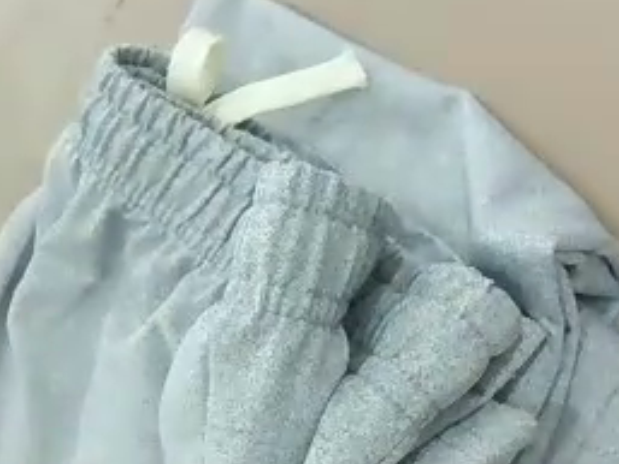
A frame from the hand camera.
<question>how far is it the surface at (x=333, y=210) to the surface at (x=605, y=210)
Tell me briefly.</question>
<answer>Measured point to point, the surface at (x=333, y=210) and the surface at (x=605, y=210) are 82 mm apart.</answer>
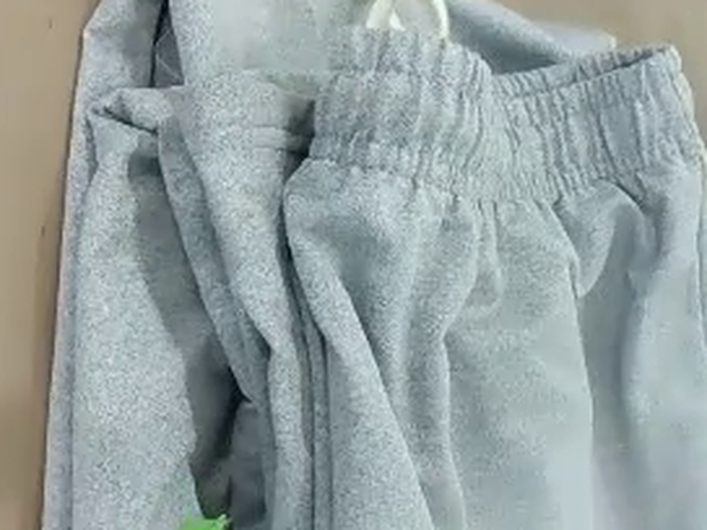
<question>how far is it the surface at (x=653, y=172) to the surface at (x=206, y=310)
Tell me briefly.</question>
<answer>Measured point to point, the surface at (x=653, y=172) and the surface at (x=206, y=310) are 169 mm apart.</answer>
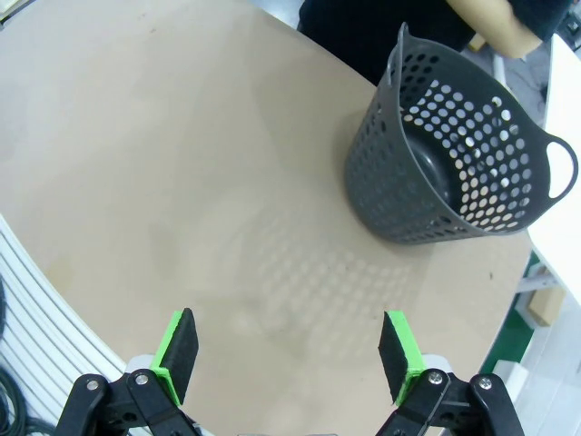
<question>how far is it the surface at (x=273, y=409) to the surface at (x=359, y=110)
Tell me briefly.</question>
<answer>Measured point to point, the surface at (x=273, y=409) and the surface at (x=359, y=110) are 476 mm apart.</answer>
